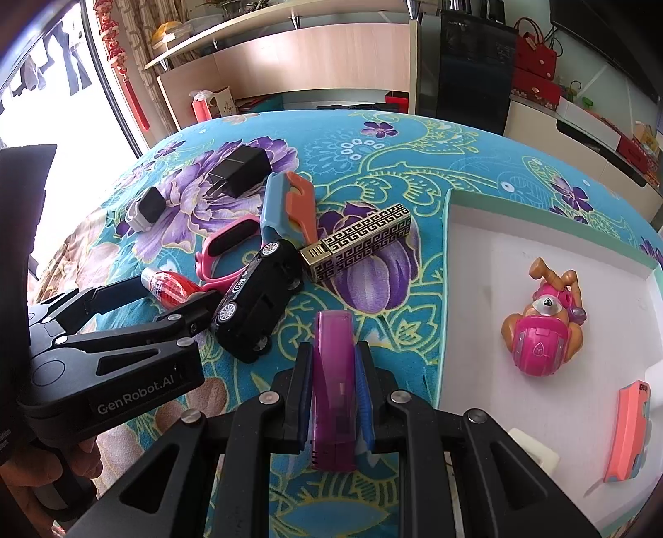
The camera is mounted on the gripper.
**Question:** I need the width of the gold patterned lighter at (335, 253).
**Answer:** 2.2 centimetres

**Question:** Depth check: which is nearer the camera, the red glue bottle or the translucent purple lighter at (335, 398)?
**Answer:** The translucent purple lighter

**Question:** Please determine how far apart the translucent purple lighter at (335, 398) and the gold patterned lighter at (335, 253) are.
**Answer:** 8.2 centimetres

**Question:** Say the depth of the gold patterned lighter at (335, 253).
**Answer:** 14.8 centimetres

